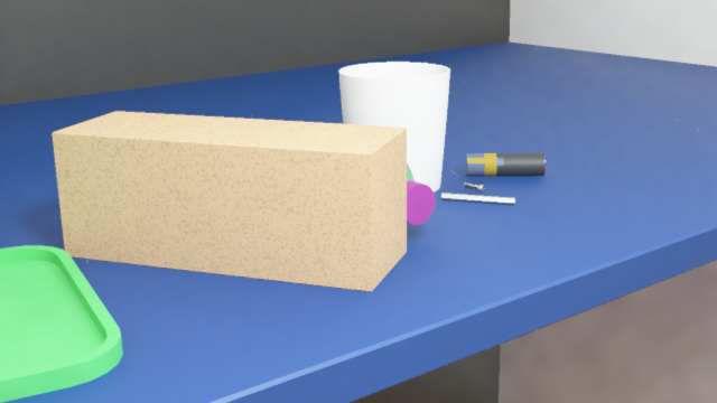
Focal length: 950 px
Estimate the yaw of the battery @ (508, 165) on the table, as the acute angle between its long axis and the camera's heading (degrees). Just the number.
87
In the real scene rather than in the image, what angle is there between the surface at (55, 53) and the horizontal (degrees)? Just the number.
90
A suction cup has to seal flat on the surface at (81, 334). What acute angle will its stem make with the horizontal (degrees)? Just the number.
90
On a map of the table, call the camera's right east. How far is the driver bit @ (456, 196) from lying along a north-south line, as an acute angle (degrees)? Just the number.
72
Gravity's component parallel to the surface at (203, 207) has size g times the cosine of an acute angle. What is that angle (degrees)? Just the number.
0
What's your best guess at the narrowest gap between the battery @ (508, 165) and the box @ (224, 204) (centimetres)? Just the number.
20.7
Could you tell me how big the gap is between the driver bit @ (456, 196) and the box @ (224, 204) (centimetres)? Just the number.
13.2
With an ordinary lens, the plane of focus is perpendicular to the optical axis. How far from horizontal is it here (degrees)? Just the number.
74
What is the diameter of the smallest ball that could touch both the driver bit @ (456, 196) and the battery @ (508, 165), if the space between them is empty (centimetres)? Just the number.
6.8
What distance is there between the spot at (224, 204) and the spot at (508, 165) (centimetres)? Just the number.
32.5
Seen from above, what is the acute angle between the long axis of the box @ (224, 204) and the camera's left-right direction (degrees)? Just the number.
19
